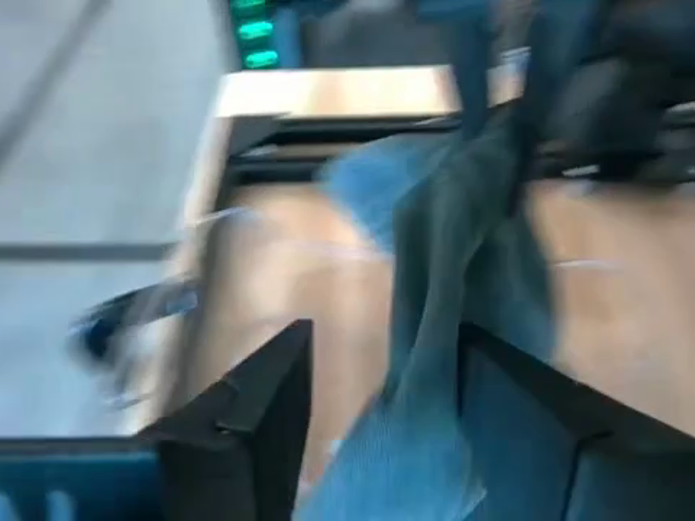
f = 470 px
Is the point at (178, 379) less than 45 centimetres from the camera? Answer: yes
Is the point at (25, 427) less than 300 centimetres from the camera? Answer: yes
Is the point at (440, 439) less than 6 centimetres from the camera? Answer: no
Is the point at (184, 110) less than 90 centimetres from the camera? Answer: no
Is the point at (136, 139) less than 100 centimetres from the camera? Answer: no
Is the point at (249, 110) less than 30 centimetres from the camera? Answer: no
